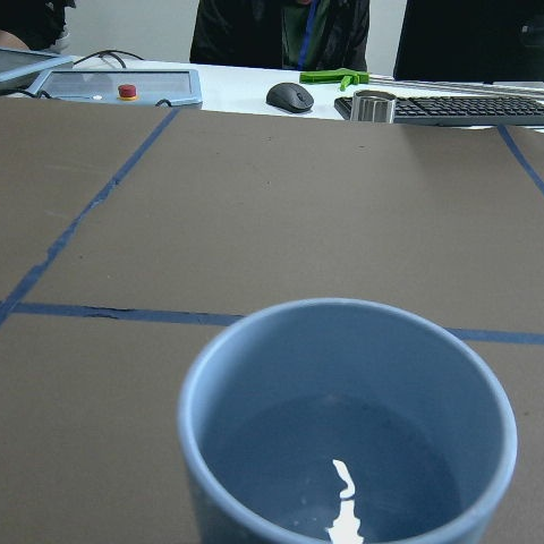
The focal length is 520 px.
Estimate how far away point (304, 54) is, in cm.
145.4
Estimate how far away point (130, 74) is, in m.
1.034
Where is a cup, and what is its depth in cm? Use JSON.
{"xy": [340, 422], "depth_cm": 17.5}
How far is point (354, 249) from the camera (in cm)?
39.3
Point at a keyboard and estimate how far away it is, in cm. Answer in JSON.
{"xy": [425, 110], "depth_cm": 99.7}
